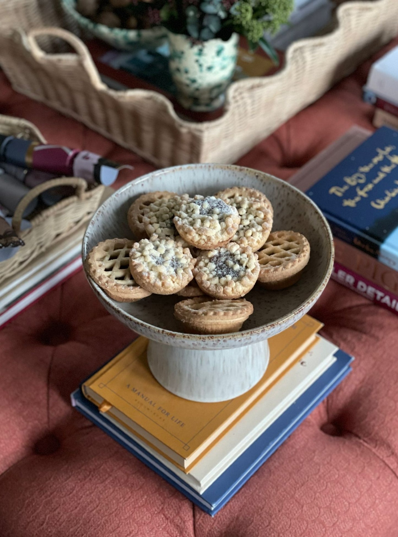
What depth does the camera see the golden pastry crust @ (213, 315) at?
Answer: Roughly 660 mm.
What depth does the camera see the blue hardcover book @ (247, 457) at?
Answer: Roughly 768 mm.
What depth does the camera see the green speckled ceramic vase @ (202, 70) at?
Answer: Roughly 1034 mm.
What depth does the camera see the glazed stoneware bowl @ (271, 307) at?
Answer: Roughly 729 mm.
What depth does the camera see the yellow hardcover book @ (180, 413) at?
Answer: Roughly 762 mm.
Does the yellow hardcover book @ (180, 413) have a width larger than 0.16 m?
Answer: No.
